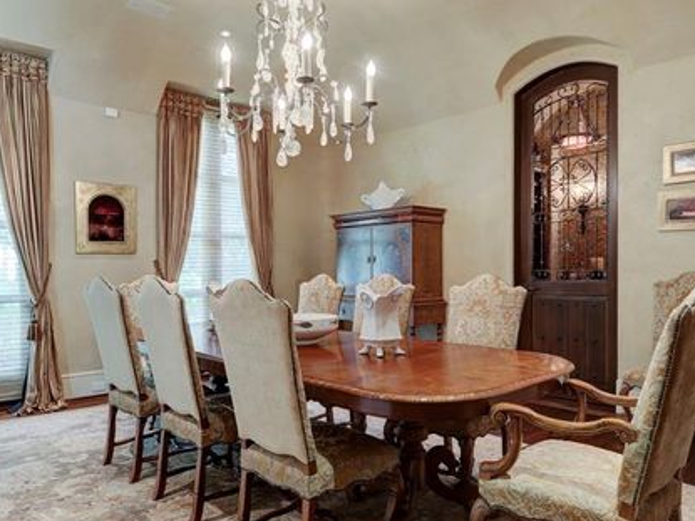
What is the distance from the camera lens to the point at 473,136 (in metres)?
5.42

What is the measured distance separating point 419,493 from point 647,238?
2.83m

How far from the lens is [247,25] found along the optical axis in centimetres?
472

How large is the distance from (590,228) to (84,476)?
4.24 m

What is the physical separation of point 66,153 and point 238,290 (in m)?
3.79

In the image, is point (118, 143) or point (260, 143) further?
point (260, 143)

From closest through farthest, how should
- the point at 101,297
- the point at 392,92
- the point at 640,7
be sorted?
1. the point at 101,297
2. the point at 640,7
3. the point at 392,92

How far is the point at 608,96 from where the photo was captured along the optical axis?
461 centimetres

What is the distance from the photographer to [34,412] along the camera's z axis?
170 inches

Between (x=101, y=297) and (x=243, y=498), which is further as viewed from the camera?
(x=101, y=297)

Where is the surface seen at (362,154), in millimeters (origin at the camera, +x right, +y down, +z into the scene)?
(169, -1253, 6540)

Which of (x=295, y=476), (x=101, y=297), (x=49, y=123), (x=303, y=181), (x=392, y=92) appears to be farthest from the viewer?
(x=303, y=181)

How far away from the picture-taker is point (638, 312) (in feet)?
14.2

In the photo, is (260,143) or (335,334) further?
(260,143)

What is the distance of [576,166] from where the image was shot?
15.8 ft

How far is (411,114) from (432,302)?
6.56 feet

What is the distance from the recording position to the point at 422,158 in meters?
5.88

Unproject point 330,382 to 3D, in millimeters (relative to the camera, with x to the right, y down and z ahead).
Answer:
(-65, 455, 1988)

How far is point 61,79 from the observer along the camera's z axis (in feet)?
15.4

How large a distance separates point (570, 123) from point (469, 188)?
41.5 inches

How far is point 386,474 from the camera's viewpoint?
6.84ft

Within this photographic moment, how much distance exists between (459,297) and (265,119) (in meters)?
3.87

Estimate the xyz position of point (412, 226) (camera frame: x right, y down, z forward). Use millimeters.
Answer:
(628, -320, 5327)
